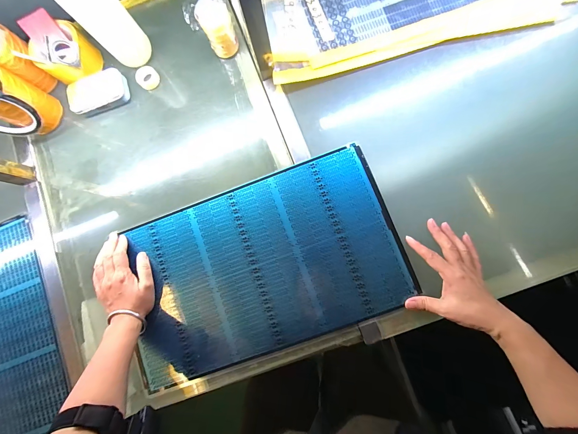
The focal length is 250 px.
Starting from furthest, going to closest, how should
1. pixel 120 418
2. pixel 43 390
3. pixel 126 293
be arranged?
pixel 43 390
pixel 126 293
pixel 120 418

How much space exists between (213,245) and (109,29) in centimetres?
41.1

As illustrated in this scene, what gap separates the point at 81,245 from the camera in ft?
1.558

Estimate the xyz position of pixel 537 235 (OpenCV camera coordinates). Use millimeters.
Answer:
(478, 35, 476)

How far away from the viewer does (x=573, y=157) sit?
1.553 feet

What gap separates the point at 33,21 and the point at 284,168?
0.516 metres

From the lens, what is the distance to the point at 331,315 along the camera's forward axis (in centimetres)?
40.3

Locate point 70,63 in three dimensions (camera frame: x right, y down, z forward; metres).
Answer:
(-0.393, -0.276, 0.444)

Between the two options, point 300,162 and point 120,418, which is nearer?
point 120,418

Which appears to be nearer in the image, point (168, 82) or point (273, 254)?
point (273, 254)

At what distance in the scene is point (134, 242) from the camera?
1.477 feet

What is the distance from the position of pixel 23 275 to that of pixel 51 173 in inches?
7.90

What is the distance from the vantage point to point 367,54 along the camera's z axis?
0.441 meters

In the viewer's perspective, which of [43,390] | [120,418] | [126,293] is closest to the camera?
[120,418]

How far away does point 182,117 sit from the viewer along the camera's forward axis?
18.73 inches

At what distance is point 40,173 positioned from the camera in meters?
0.486

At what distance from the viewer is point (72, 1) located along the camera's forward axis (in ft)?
1.220

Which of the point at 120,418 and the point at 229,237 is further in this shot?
the point at 229,237

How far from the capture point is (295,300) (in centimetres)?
41.0

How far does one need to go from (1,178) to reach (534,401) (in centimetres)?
86.7

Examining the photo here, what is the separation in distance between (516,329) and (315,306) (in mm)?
258

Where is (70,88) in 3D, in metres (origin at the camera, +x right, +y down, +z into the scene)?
(-0.419, -0.246, 0.475)

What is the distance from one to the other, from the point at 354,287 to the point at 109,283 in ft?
1.317
